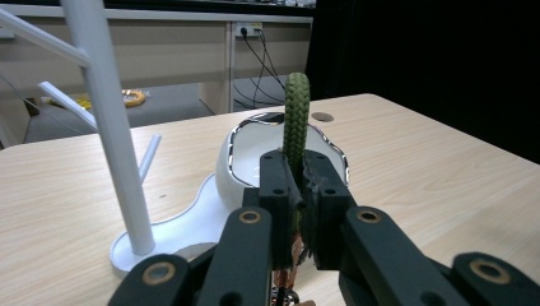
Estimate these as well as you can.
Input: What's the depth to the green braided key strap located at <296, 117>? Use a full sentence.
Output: The estimated depth of the green braided key strap located at <296, 117> from the camera is 0.101 m.
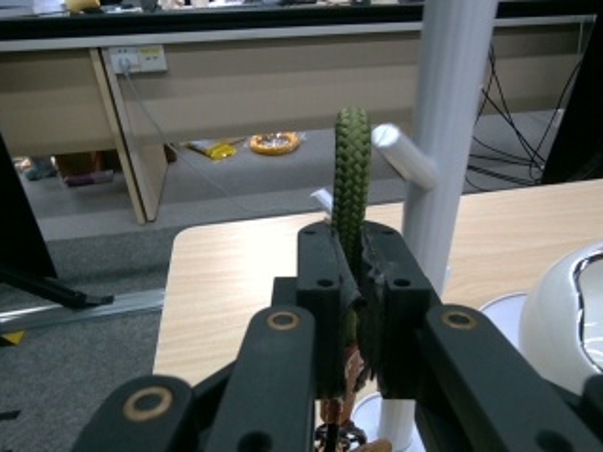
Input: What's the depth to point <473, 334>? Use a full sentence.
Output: The estimated depth of point <473, 334> from the camera is 0.065 m.
